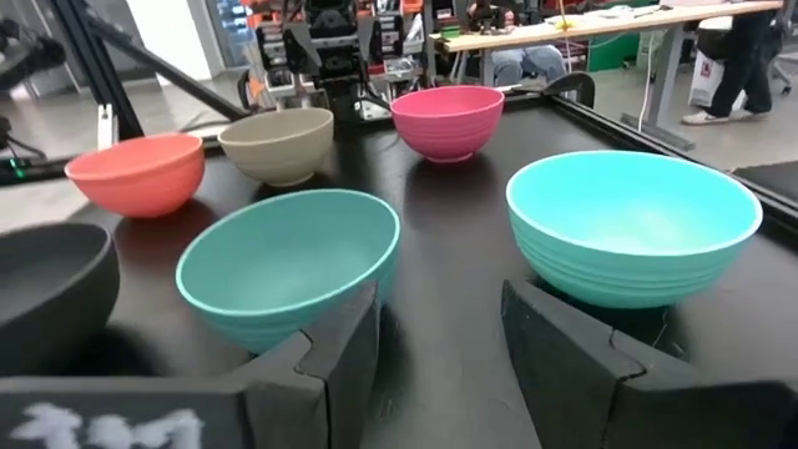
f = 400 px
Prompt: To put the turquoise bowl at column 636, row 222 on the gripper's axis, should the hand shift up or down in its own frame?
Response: Down.

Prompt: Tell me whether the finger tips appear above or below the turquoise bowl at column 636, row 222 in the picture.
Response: Below.

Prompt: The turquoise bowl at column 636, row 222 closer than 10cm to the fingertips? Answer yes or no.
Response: No.

